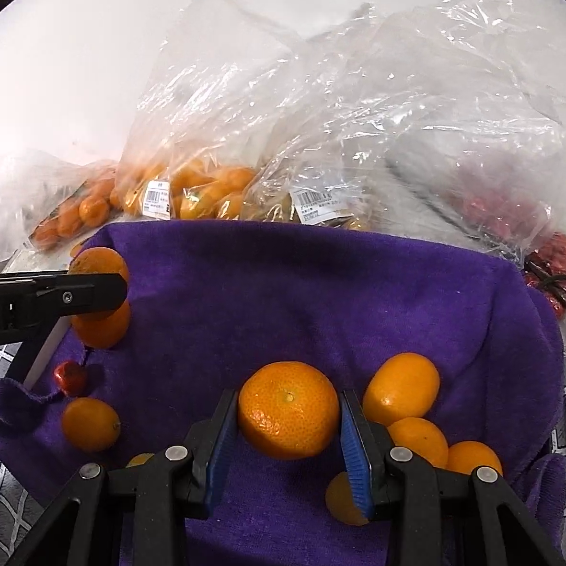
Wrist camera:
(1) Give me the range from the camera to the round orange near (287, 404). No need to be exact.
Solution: About 4 inches from the camera.
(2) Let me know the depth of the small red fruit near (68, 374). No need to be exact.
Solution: Around 6 inches.
